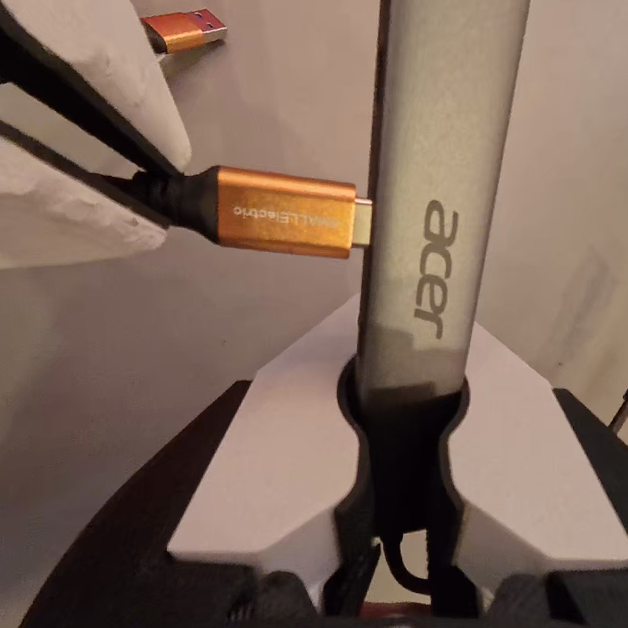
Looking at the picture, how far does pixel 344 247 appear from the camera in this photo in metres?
0.077

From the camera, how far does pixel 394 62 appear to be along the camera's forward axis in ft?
0.219

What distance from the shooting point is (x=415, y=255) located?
0.076 meters

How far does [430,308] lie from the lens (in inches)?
3.13

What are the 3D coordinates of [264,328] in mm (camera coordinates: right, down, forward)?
(-17, 6, 189)

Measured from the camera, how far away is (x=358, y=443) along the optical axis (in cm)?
8.0

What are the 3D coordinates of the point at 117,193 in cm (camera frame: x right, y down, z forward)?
(-2.4, -1.5, 6.6)

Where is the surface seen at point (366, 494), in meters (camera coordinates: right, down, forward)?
(0.009, 0.030, 0.074)

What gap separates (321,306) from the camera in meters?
0.191

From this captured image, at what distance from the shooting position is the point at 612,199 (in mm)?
205

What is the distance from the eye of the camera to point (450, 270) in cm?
7.7

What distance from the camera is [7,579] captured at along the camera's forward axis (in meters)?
0.171
